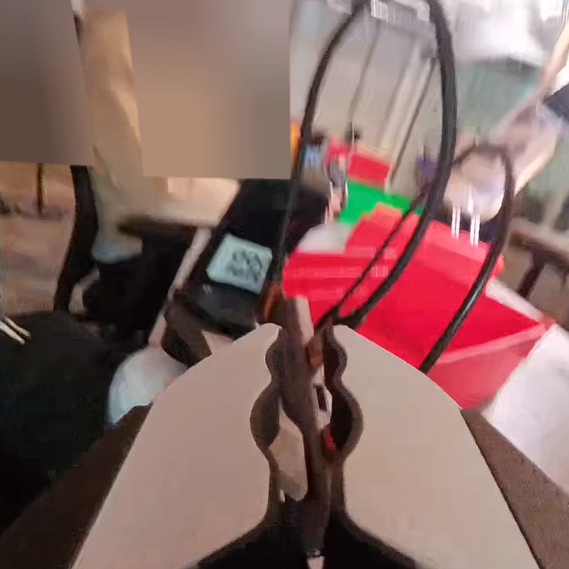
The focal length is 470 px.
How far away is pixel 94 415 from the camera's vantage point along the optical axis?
0.939 ft

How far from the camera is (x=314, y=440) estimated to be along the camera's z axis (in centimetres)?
17.2

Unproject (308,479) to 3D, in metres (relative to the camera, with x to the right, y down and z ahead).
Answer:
(0.009, 0.072, 0.162)

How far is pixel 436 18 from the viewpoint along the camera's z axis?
0.222 meters

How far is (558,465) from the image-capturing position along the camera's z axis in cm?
43.2

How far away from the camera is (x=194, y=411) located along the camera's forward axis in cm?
9.2

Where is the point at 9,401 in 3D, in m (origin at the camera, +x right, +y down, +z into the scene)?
(-0.166, 0.073, 0.285)

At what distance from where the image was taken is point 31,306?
1.881 m

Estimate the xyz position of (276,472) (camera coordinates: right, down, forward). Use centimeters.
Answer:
(-0.1, 3.3, 7.6)

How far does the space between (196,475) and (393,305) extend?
59.2cm

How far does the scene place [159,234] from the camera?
0.958 meters

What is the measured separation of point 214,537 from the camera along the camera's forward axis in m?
0.065

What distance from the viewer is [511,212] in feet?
1.308
